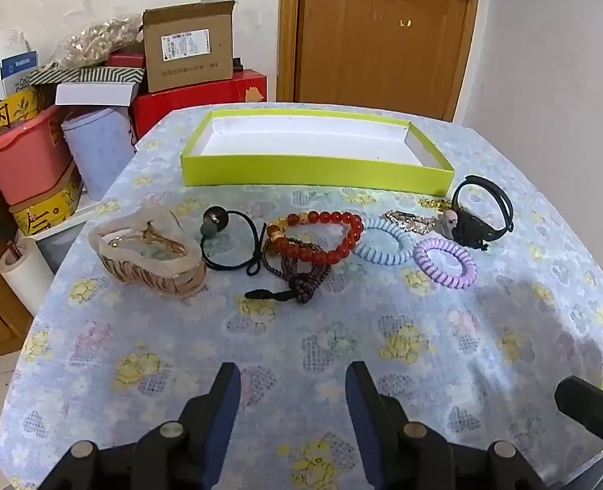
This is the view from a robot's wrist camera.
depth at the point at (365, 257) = 23 cm
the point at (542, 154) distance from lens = 101 cm
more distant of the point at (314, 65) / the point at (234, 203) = the point at (314, 65)
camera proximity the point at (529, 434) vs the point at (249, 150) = the point at (529, 434)
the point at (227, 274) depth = 21 cm
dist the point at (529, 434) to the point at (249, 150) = 38 cm
